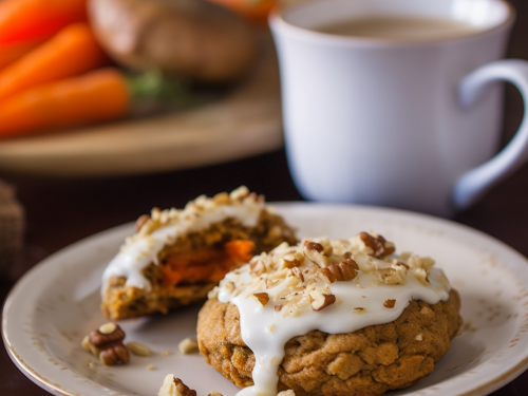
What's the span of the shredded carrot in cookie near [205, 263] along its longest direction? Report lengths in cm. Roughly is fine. 3
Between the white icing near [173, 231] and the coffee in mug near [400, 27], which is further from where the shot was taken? coffee in mug
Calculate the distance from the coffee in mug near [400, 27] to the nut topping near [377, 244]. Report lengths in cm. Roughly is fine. 14
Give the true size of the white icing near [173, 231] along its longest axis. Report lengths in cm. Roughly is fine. 5
